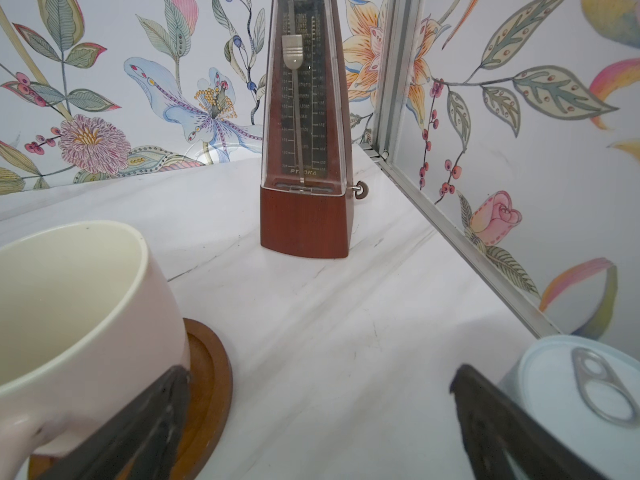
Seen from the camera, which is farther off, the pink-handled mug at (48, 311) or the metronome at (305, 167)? the metronome
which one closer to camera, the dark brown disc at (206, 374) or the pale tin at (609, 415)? the pale tin
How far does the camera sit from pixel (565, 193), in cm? 23.8 cm
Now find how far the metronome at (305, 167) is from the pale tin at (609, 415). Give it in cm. 22.1 cm
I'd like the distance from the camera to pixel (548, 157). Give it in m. 0.245 m
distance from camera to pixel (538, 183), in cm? 25.9 cm
